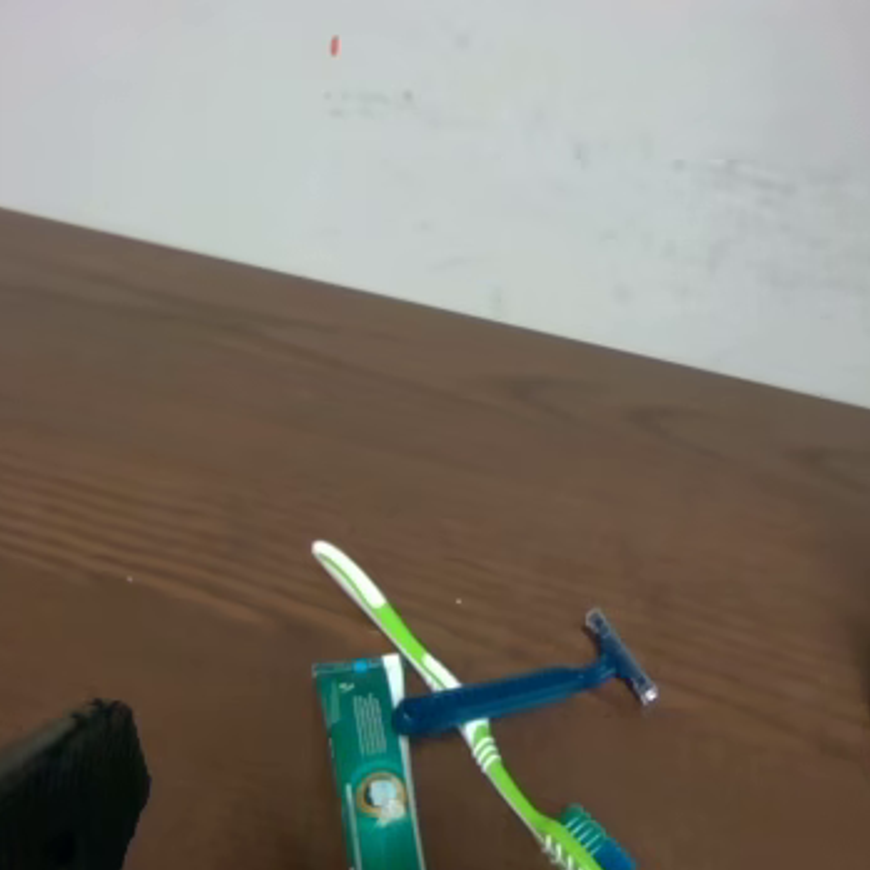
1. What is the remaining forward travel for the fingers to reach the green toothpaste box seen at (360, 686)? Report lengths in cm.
15.3 cm
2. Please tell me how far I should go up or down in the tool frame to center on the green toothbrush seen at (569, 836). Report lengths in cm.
Down: 15.4 cm
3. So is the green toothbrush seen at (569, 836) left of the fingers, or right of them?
Right
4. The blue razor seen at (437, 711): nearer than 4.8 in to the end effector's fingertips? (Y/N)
N
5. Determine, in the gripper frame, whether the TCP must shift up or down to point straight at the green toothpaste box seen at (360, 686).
Down
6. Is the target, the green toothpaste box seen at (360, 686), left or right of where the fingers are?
Left
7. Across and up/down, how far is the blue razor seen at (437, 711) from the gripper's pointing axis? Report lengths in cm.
Left: 2.4 cm, then down: 13.6 cm
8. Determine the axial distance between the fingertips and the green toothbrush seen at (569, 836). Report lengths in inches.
4.3 in
